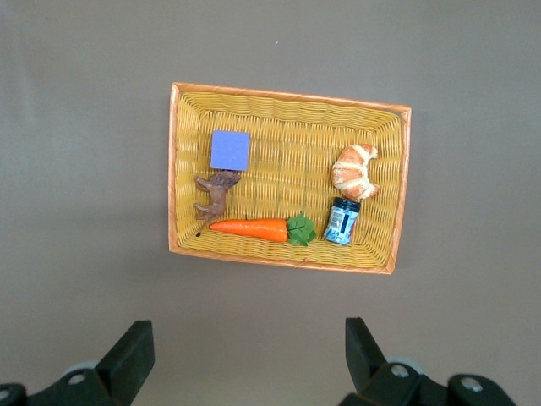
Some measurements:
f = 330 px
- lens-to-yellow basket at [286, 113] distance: 22 in
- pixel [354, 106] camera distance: 21 in
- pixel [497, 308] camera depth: 25 in
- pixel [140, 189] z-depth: 24 in
